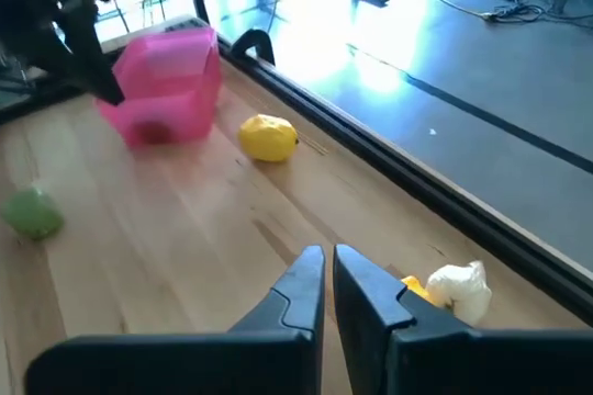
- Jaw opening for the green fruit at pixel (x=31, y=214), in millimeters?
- 49 mm.
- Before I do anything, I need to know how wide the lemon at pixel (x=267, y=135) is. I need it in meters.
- 0.063 m.
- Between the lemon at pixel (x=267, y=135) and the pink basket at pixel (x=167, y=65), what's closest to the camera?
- The lemon.
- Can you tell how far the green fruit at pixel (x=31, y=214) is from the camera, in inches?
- 13.4 in.
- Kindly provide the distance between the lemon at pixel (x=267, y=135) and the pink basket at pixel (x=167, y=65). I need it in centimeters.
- 26.4 cm.
